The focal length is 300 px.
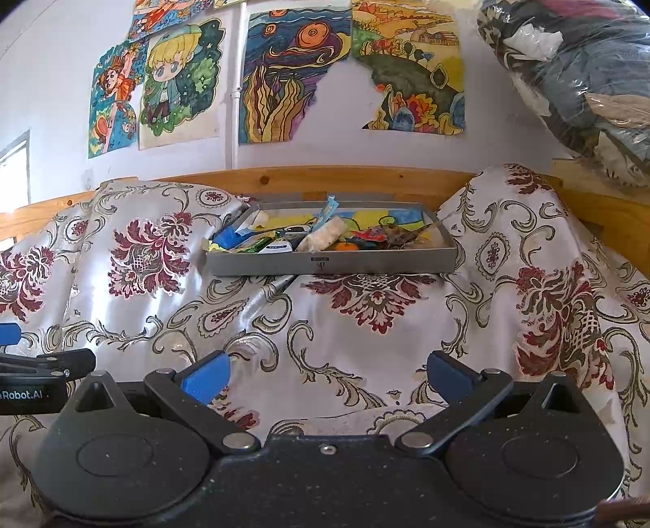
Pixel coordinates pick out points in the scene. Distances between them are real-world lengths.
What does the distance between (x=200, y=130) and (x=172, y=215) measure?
31.7 cm

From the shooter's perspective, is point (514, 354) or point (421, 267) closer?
point (514, 354)

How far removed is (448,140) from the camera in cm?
60.9

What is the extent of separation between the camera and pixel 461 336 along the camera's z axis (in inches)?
12.04

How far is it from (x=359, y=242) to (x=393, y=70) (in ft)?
1.510

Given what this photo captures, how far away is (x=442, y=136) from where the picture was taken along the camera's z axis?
60.8 centimetres

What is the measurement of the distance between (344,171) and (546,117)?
435mm

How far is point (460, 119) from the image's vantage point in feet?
1.925

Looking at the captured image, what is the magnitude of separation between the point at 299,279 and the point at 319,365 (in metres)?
0.133

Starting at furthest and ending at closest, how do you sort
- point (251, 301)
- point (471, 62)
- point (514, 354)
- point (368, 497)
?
point (471, 62) > point (251, 301) > point (514, 354) > point (368, 497)

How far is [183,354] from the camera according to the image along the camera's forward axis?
0.307 metres

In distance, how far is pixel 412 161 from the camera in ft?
2.087

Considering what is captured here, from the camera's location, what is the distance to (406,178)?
58.5 cm

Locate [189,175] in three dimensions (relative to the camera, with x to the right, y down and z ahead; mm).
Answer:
(-327, -244, 627)

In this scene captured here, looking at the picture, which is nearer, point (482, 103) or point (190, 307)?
point (190, 307)

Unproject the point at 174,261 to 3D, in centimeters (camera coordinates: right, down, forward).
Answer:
(-23.5, -2.8, 41.8)

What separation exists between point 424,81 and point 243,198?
19.50 inches

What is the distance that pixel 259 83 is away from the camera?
1.964 ft

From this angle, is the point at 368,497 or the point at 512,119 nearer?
the point at 368,497

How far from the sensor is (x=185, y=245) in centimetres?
44.2

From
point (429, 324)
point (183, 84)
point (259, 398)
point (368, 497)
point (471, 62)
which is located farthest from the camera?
point (183, 84)

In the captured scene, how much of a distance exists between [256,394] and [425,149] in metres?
0.611

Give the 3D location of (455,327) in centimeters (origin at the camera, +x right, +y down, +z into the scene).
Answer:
(13.9, 5.2, 31.0)
